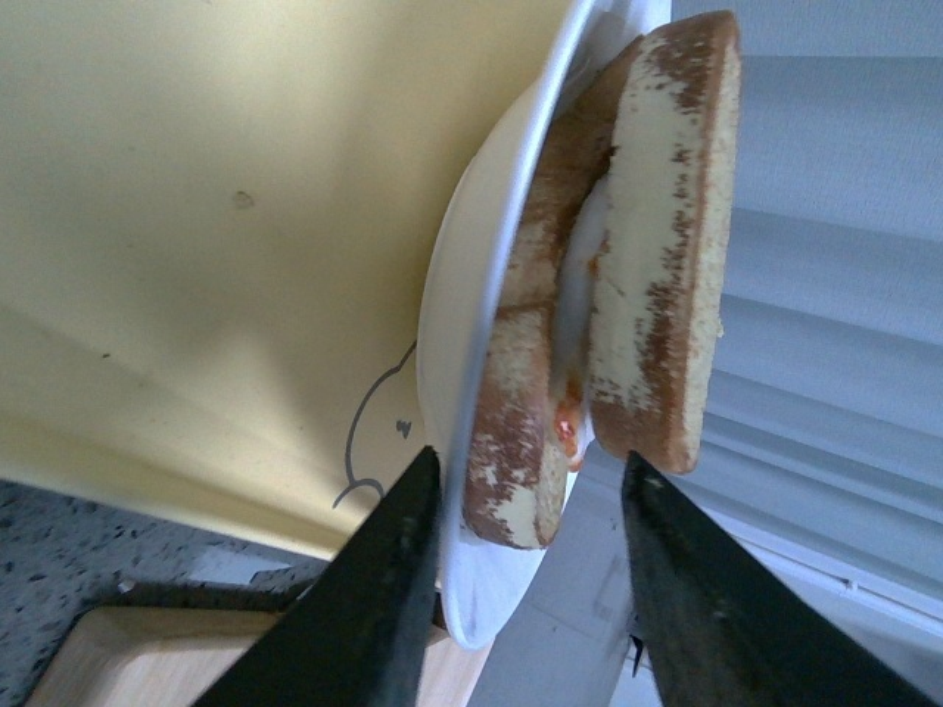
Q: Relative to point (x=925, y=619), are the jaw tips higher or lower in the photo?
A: higher
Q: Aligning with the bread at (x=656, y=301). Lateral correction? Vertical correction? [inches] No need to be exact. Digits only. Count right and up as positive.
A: (+1, +1)
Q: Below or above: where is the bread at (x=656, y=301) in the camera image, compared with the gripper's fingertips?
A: above
